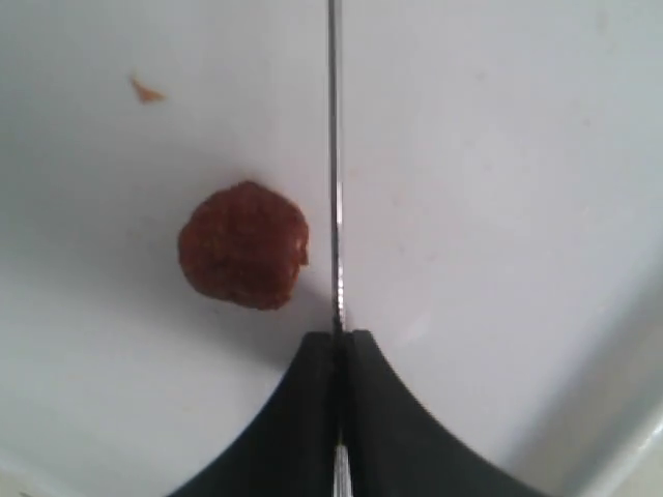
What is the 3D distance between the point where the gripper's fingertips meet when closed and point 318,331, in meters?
0.01

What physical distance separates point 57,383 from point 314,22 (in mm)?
113

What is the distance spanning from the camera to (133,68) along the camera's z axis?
11.2 cm

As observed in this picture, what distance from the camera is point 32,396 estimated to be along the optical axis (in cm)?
13.8

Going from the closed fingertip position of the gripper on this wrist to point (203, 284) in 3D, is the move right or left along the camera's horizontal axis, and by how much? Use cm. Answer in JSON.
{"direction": "left", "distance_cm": 2.7}

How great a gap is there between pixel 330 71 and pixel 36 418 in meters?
0.12

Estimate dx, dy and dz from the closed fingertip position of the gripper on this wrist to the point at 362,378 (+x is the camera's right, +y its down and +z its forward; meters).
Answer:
(0.004, -0.006, -0.027)

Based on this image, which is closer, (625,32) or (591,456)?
(625,32)

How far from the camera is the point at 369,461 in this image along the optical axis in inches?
2.70

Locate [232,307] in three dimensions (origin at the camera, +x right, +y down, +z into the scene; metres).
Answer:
(-0.024, 0.019, 0.127)

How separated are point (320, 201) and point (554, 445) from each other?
3.36 inches

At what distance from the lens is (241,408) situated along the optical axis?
0.14 meters

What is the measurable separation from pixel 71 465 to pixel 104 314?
47mm

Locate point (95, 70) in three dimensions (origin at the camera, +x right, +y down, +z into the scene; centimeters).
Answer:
(-5.1, -3.4, 11.3)

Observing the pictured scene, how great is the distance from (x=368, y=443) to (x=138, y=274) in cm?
7.7

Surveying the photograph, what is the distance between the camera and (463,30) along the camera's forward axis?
0.343 ft

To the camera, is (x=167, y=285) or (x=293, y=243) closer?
(x=293, y=243)

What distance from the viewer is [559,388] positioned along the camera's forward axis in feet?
0.41

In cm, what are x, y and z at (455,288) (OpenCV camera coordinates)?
(3.0, 1.4, 12.1)

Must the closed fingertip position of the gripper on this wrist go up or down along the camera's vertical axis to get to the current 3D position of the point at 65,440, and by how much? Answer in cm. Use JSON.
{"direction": "down", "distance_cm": 2.4}

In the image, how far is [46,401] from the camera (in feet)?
0.46

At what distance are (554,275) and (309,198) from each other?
0.06 meters

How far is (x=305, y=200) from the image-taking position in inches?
4.62

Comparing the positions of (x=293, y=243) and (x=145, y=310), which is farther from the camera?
(x=145, y=310)

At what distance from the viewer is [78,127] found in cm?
11.7
